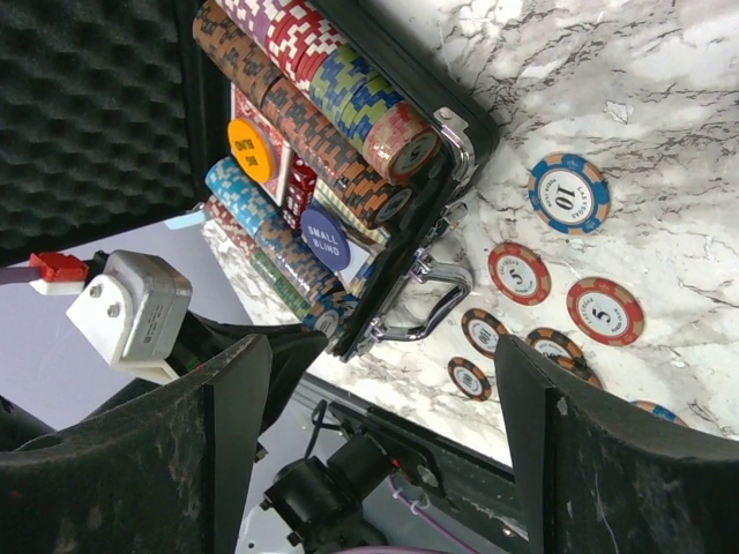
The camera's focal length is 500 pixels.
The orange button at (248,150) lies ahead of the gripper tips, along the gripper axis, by 224 millimeters.
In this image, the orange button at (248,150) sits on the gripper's left.
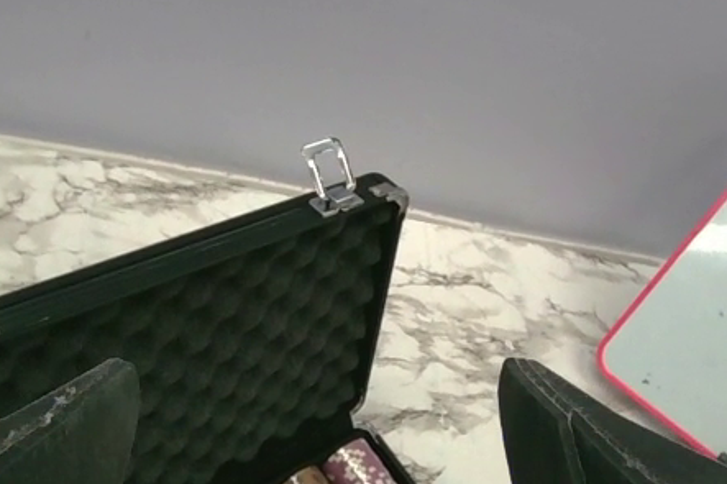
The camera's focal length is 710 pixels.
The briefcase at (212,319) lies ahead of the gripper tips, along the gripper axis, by 157 millimeters.
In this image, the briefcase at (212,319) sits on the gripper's left.
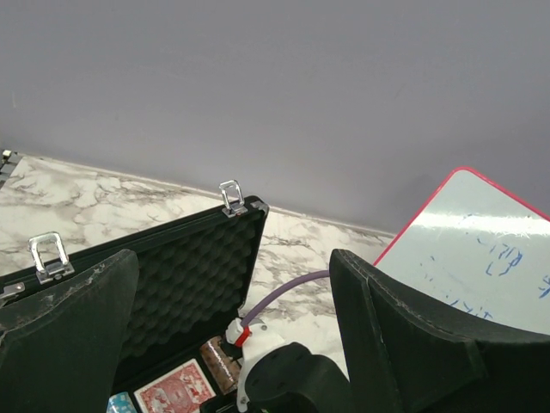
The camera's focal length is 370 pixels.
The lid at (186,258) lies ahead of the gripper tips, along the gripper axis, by 158 millimeters.
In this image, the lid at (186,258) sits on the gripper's left.
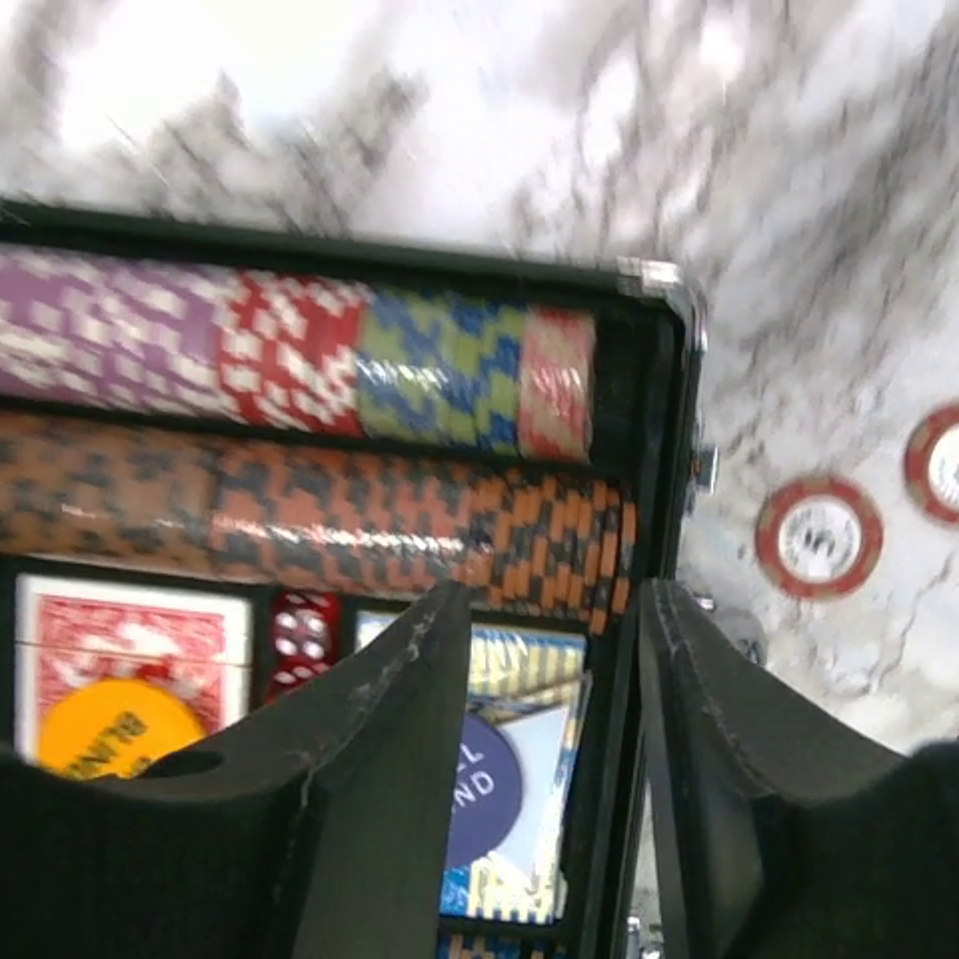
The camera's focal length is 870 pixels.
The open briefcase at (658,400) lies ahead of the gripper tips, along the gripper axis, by 84 millimeters.
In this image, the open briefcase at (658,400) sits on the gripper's right.
